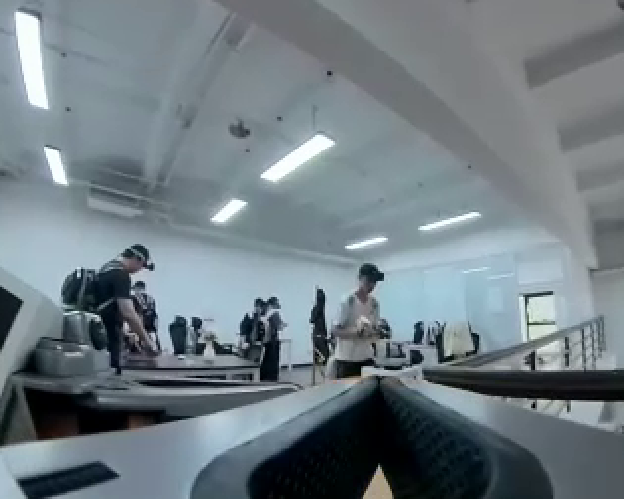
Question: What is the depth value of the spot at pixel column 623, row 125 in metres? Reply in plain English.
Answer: The depth is 2.39 m.

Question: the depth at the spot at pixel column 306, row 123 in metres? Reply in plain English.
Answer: It's 3.79 m away.

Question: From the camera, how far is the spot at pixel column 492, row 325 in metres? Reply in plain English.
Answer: Estimated at 4.71 m.

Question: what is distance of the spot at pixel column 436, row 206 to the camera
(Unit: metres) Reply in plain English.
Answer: Approximately 5.51 m.

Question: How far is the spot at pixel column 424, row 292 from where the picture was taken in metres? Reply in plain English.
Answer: 5.57 m or so.

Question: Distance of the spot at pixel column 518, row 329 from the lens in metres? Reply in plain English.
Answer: 4.45 m.

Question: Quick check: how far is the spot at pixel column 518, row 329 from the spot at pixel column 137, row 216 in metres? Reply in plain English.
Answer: I get 7.45 m.

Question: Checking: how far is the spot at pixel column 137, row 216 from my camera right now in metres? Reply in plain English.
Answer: Looks like 5.67 m.

